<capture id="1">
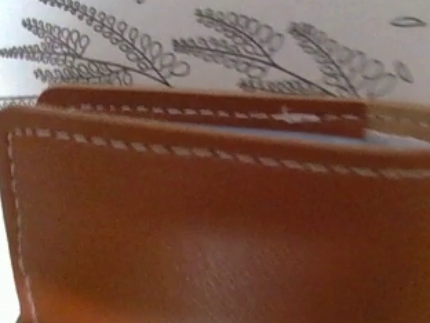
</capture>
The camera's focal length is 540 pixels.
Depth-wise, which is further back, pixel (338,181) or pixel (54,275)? Pixel (54,275) is more distant.
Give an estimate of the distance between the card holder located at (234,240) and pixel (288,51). The distance is about 35 mm.
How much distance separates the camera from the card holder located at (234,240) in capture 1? Depth: 71 mm.
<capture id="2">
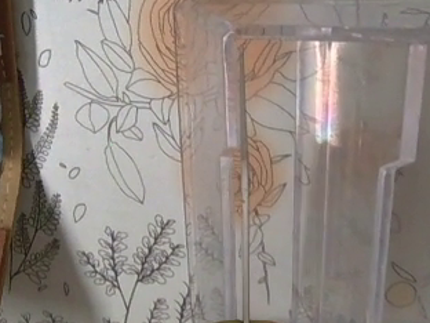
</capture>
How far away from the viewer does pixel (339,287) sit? Somewhere near 165 mm.
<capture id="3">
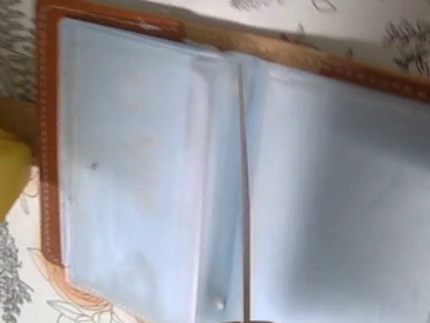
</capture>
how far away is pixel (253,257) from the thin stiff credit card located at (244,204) They're about 17 mm apart.
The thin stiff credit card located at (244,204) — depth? 158 mm from the camera.
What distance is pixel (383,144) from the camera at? Somewhere near 135 mm.
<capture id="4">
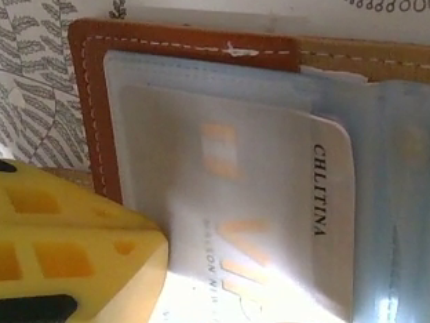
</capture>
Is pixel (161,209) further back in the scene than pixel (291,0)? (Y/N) Y
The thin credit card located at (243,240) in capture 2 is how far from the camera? That's 162 mm.
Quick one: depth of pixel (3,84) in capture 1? 103 mm, roughly.
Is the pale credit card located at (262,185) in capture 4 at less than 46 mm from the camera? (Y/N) N
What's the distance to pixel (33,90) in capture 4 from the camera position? The camera is 146 mm from pixel (33,90) in capture 4.
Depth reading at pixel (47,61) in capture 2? It's 151 mm away.
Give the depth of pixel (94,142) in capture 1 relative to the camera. Pixel (94,142) in capture 1 sits about 76 mm away.
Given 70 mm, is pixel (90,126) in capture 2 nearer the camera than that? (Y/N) N
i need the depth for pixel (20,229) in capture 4 Pixel (20,229) in capture 4 sits about 100 mm away.
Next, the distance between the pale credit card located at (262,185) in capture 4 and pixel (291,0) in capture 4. About 34 mm.
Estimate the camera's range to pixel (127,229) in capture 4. 117 mm or so.
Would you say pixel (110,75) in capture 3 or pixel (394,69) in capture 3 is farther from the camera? Looks like pixel (110,75) in capture 3.
